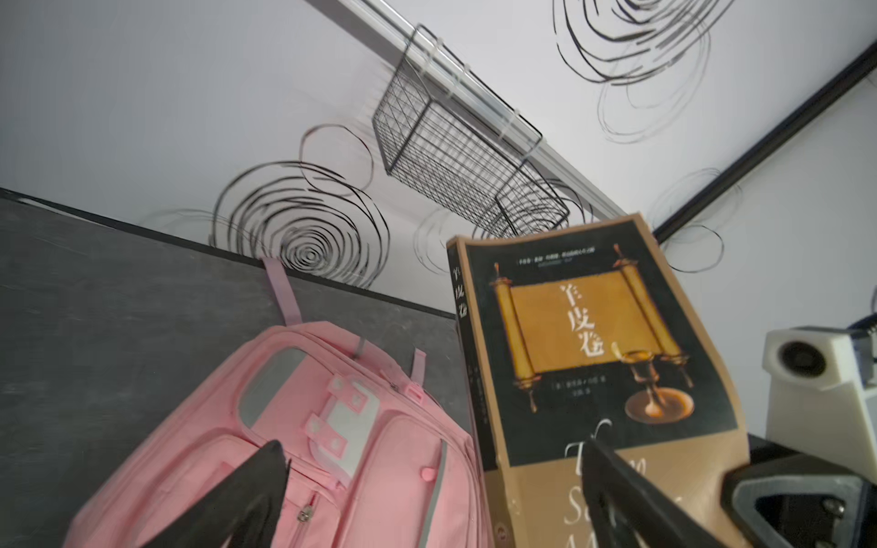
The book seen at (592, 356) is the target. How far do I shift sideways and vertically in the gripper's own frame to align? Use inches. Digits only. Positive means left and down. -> (-3.7, 1.2)
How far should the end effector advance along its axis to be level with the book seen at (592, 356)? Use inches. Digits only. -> 3.1
